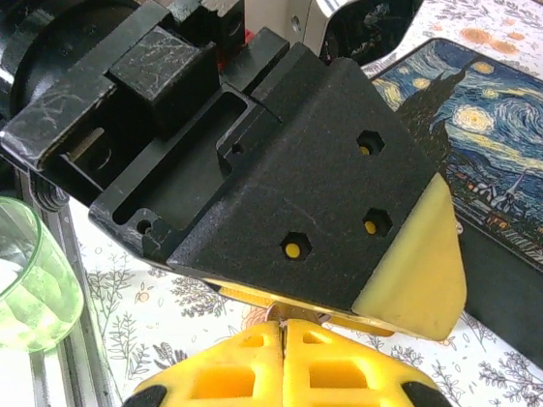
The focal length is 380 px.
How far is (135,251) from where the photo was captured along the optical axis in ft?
0.25

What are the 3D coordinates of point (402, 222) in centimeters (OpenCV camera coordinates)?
(2.7, 0.4, 7.6)

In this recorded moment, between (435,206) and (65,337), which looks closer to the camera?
(435,206)

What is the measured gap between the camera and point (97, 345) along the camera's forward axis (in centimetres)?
27.2

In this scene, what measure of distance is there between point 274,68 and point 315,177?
0.03 m

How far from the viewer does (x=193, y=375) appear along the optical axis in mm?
68

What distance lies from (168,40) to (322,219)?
1.89 inches

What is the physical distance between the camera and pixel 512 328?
0.25 metres

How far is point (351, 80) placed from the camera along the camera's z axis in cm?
8.3

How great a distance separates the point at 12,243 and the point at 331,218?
10.87 inches

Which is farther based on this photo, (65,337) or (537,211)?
(65,337)

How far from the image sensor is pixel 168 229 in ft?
0.25

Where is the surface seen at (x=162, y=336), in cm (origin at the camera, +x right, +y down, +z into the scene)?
(-7.9, 9.6, 27.5)

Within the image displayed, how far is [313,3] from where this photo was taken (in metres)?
0.12

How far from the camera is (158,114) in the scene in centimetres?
7.5

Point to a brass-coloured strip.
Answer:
(256, 300)

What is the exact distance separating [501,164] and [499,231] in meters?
0.06
